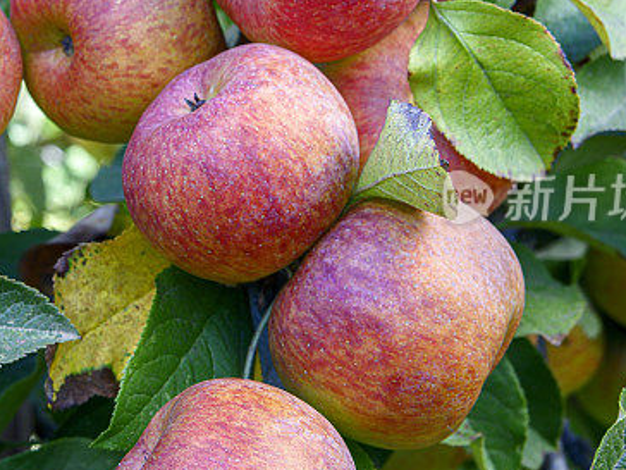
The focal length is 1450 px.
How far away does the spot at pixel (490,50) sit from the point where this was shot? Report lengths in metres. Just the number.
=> 0.450
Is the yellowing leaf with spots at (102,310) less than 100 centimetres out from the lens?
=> Yes
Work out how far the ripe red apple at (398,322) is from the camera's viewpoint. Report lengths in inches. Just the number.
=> 16.1
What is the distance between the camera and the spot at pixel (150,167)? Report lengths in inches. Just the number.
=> 16.6
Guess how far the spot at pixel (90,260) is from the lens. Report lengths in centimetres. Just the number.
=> 45.3
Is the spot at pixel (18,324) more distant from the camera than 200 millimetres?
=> Yes
